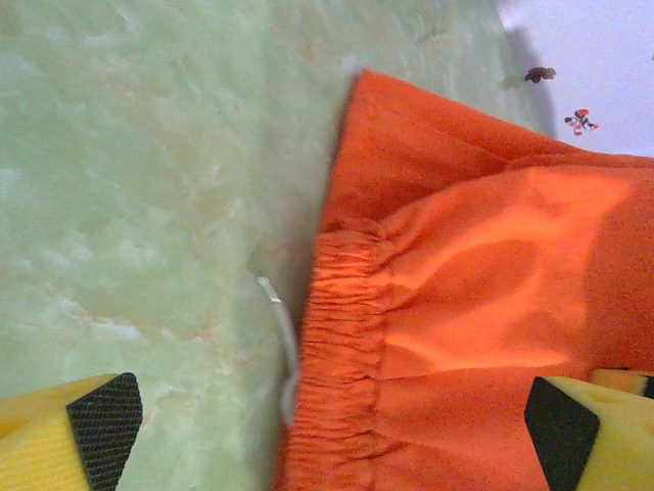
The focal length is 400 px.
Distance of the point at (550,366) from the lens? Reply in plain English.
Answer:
Roughly 233 mm from the viewpoint.
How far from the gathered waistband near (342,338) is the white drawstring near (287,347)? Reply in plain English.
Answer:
My estimate is 34 mm.
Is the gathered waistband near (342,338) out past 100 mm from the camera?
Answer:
Yes.
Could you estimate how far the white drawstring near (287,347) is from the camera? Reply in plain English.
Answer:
About 220 mm.
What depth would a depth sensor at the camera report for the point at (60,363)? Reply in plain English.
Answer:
Its depth is about 139 mm.
